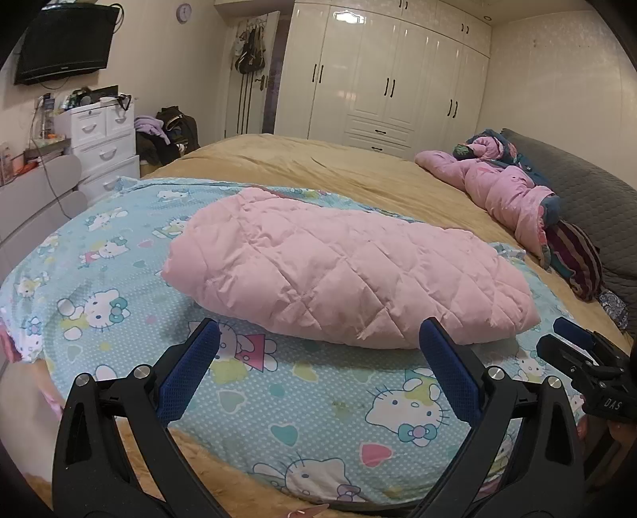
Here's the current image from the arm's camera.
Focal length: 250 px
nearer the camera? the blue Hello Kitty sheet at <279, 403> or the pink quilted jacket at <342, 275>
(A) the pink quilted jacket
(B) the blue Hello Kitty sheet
B
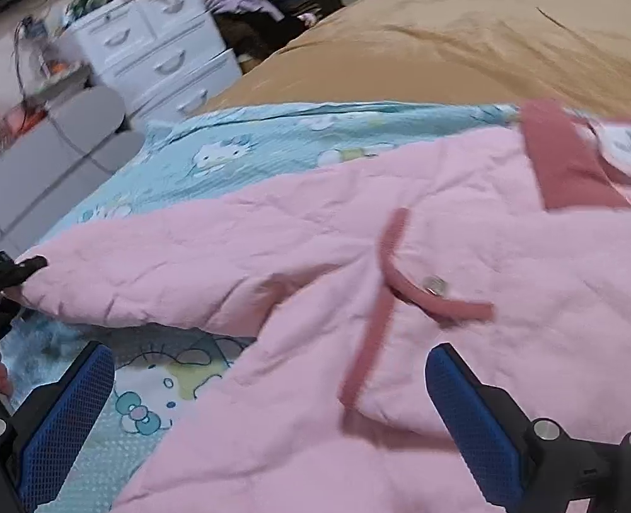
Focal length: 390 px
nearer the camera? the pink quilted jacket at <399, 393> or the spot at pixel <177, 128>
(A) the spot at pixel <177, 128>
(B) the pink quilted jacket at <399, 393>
B
